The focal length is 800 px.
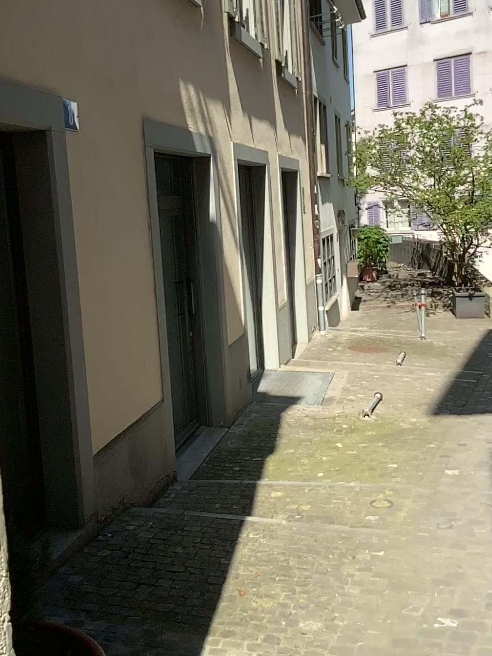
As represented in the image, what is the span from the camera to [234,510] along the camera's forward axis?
4843mm

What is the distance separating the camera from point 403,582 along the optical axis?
3778 millimetres

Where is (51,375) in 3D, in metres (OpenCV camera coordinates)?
(-0.99, 0.24, 4.07)

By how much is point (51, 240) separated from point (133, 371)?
1298 mm

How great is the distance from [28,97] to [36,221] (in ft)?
2.03

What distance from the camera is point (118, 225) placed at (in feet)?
16.0

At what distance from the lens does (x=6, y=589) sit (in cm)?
139

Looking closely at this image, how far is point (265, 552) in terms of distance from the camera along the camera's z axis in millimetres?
4160

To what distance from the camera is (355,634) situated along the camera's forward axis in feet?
10.7

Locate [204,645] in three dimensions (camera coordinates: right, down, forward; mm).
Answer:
(-158, 1208, 3142)

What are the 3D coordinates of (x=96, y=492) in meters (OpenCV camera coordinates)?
(-0.80, 0.87, 4.33)

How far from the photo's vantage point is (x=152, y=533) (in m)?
4.42

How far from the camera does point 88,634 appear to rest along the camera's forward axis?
3.24m

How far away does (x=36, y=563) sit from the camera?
228cm
